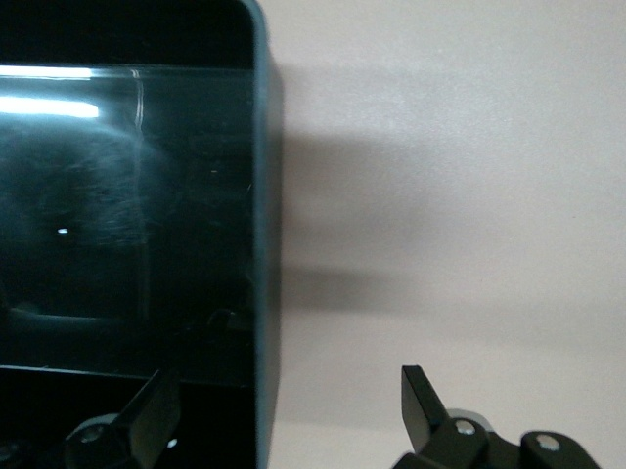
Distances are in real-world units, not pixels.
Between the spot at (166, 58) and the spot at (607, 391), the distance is 15 inches.
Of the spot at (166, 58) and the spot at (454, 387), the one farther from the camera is the spot at (454, 387).
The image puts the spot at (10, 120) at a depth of 10 inches.
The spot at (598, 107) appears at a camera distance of 9 inches.
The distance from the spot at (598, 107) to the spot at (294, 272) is 9 inches.
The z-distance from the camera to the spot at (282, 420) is 12 inches.
